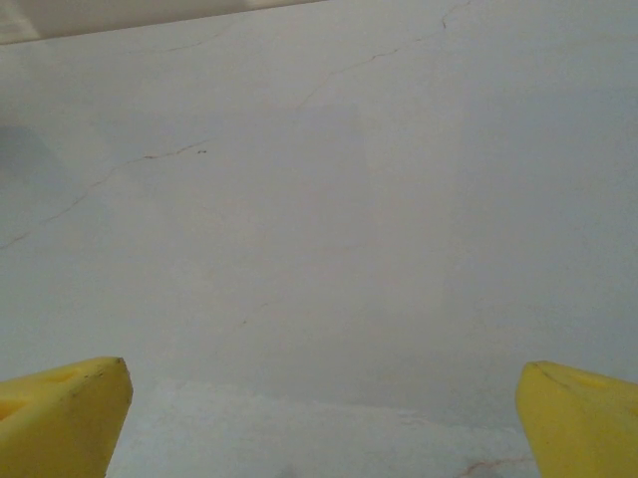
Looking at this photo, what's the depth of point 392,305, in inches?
approximately 6.8 in
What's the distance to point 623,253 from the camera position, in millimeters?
approximately 167 mm
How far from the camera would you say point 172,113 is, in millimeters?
approximately 311 mm
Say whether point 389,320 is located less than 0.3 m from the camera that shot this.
yep
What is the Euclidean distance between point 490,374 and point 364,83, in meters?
approximately 0.217 m
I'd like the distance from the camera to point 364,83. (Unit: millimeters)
approximately 285 mm
